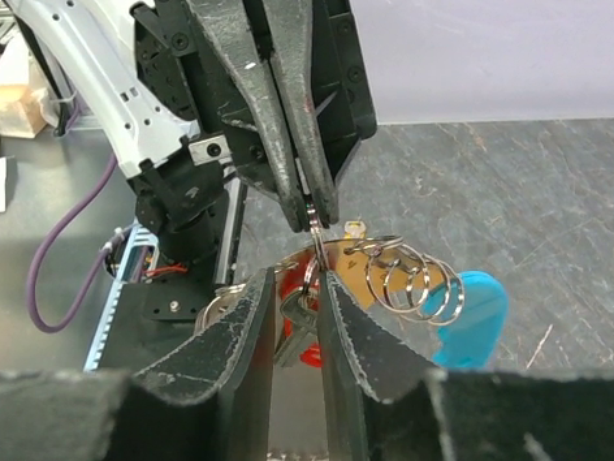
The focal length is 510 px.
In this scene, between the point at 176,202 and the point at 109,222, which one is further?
the point at 109,222

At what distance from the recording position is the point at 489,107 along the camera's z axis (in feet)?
2.688

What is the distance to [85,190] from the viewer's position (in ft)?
2.274

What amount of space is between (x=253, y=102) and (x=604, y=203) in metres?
0.606

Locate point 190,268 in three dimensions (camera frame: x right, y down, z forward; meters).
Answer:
(-0.131, 0.043, 0.573)

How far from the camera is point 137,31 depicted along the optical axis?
321 mm

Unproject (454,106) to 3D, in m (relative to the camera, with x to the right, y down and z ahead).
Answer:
(0.239, -0.202, 0.819)

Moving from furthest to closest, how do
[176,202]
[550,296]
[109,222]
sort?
[109,222] > [550,296] > [176,202]

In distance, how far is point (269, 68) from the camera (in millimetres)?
157

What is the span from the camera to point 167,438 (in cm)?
4.2

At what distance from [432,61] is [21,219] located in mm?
623

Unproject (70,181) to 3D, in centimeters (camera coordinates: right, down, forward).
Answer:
(-33.1, -6.9, 70.6)

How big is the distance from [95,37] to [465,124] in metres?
0.520

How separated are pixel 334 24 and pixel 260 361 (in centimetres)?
14.6

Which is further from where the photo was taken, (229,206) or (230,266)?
(229,206)

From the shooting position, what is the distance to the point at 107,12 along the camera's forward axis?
0.337 m

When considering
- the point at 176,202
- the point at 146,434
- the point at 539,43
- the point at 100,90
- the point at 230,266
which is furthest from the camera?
the point at 539,43

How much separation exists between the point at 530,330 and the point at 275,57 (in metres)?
0.451

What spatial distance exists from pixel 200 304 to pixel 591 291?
1.355 feet

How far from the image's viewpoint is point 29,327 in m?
0.547

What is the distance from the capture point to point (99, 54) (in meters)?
0.445

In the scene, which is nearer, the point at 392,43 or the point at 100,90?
the point at 100,90

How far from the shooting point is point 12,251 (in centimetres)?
62.2
